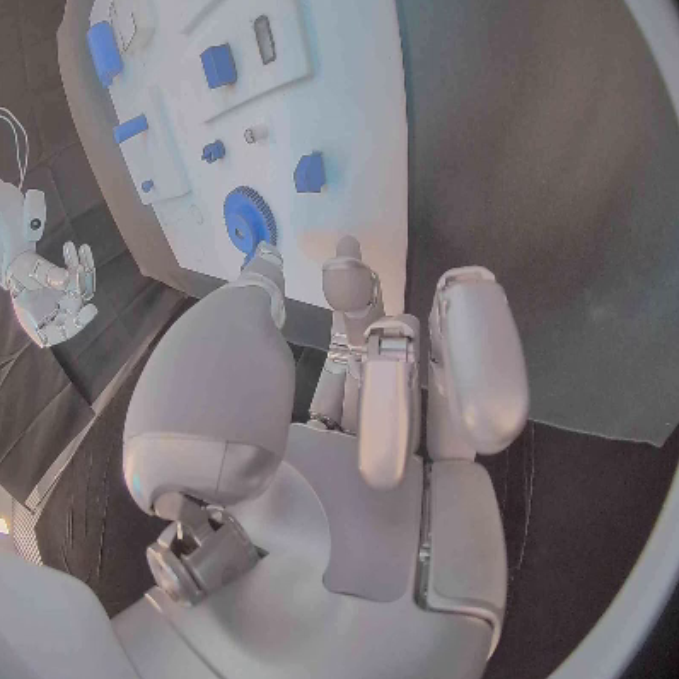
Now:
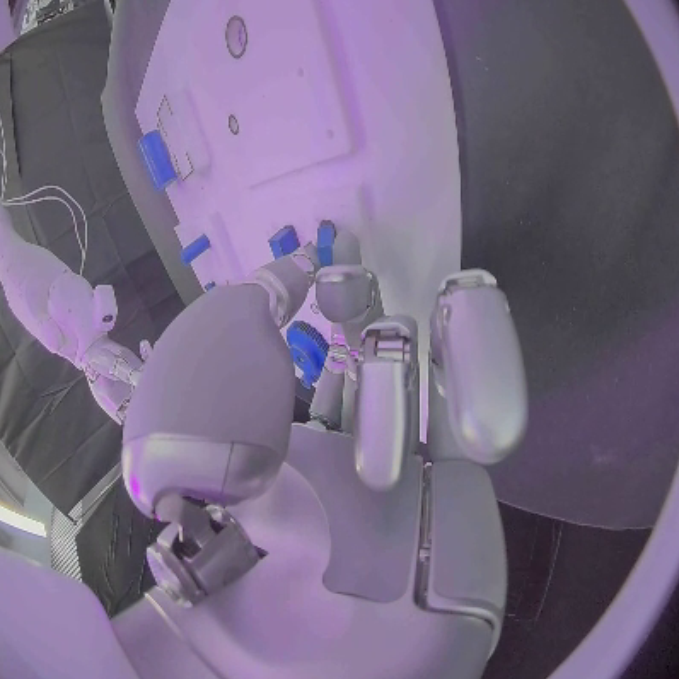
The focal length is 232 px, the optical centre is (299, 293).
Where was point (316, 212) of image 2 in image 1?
[249, 16]
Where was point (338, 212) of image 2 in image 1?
[270, 5]
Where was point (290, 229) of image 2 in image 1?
[224, 46]
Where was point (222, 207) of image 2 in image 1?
[162, 75]
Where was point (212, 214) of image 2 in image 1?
[152, 86]
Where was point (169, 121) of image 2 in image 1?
out of view
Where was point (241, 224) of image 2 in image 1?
[179, 84]
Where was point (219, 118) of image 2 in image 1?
out of view
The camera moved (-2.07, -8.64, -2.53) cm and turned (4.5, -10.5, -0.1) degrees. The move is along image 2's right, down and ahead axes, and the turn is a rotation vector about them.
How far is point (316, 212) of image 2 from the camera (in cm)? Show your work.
In image 1: (249, 16)
Lens distortion: too large to triangulate
Depth by eye ≈ 14.1 cm
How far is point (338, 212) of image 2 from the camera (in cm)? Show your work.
In image 1: (270, 5)
Lens distortion: too large to triangulate
Depth by eye ≈ 13.0 cm
